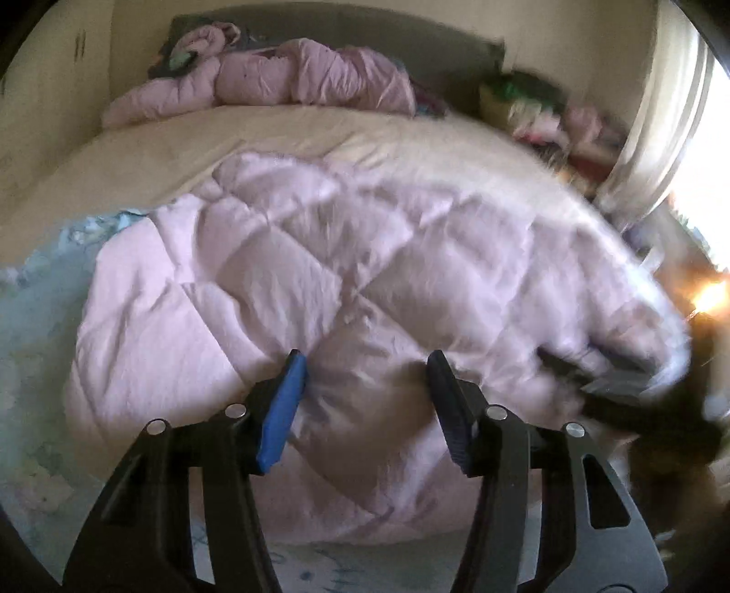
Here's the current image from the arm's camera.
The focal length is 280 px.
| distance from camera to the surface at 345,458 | 96 millimetres |
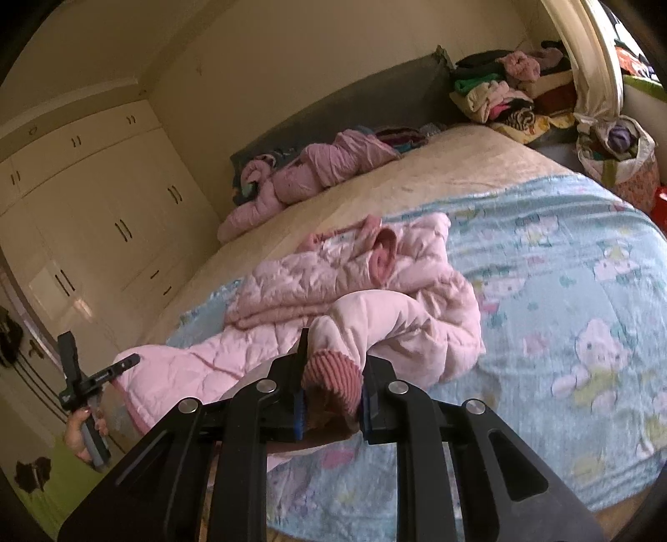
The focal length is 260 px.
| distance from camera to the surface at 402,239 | 469 millimetres |
